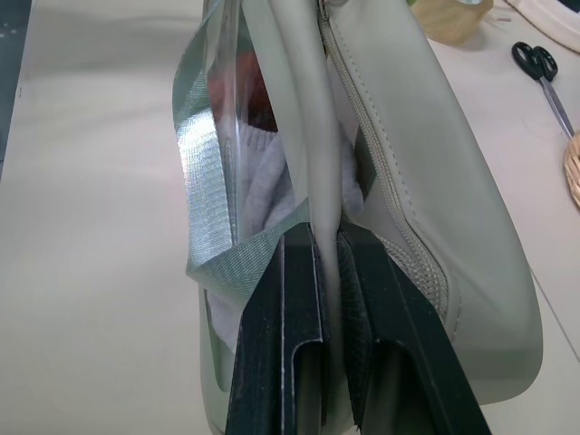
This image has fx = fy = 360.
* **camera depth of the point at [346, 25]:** 0.117 metres.
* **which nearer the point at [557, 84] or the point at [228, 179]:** The point at [228, 179].
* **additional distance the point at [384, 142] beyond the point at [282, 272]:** 0.034 metres.
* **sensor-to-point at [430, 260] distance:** 0.091 metres.
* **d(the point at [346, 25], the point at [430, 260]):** 0.080 metres.
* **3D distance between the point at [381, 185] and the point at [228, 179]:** 0.086 metres.
